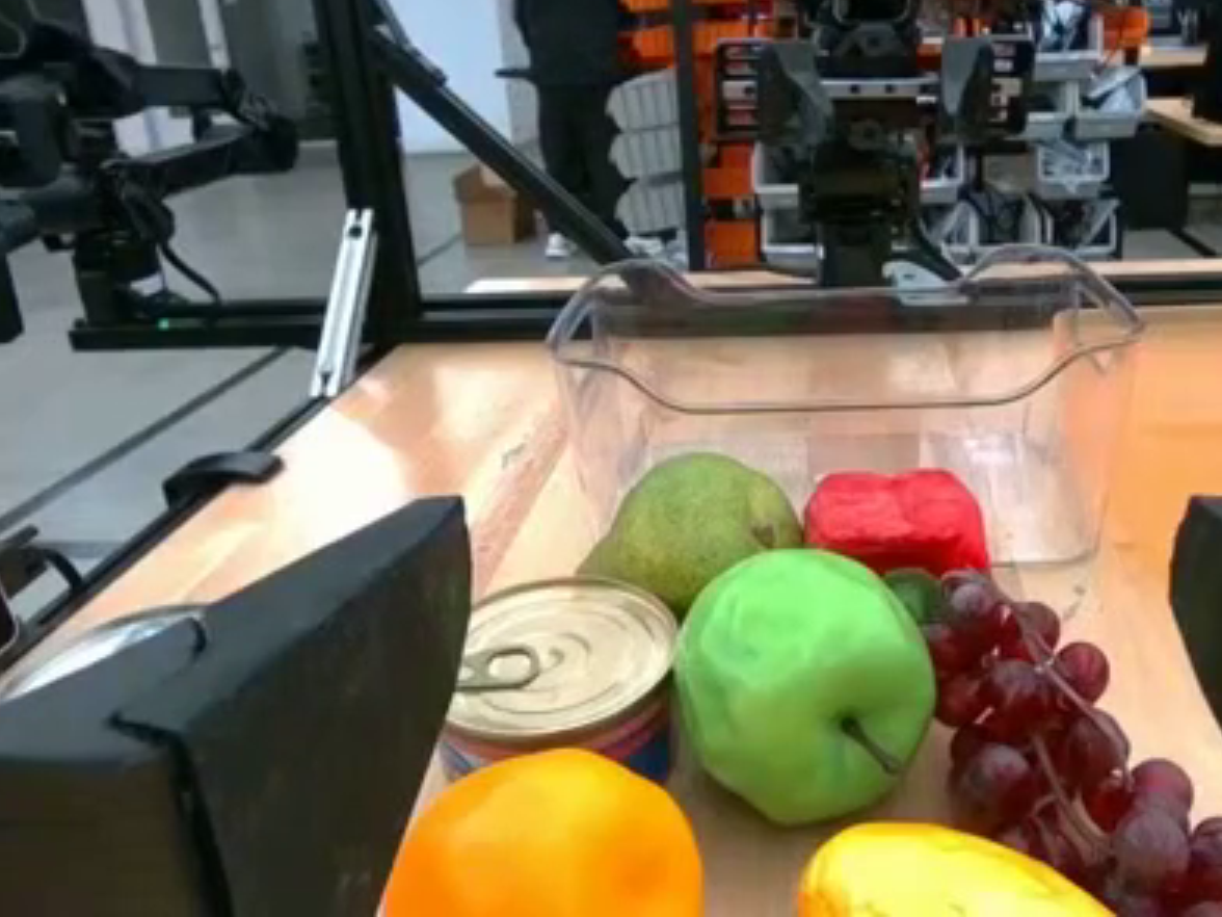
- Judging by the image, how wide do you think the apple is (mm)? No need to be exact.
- Around 76mm across.
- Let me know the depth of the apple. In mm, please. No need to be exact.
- The camera is 275mm from the apple.
